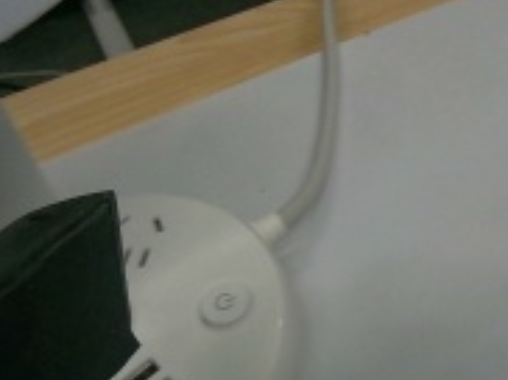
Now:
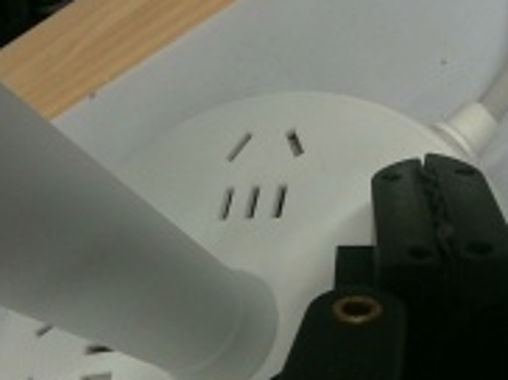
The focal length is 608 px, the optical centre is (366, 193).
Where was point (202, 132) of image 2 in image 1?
hidden
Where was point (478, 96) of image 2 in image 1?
[277, 210]
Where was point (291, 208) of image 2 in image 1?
[151, 262]
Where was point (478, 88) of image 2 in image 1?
[278, 205]
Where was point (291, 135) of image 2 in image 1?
[156, 220]
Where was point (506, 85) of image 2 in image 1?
[297, 208]
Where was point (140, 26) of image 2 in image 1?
[33, 136]
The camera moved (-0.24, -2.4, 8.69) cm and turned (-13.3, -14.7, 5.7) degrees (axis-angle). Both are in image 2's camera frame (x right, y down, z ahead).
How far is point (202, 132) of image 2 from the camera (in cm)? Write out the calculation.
Match in image 1: hidden, so can't triangulate
Depth by eye ≈ 14.3 cm
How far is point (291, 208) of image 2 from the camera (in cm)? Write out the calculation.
Match in image 1: (151, 262)
Lens distortion: small
Without the rotation = (151, 262) rotated by (13.3, 14.7, -5.7) degrees = (316, 132)
Disparity in y = 132 - 208 = -76 px
Pixels from centre = 132 - 193 = -61 px
Depth = (focal length · move down - pixels from centre · move ahead) / disparity = (608 · (-2.4) - (-61) · 8.69) / (-76) = (-1459.2 - (-530.09)) / (-76) = -929.11 / (-76) = 12.2 cm
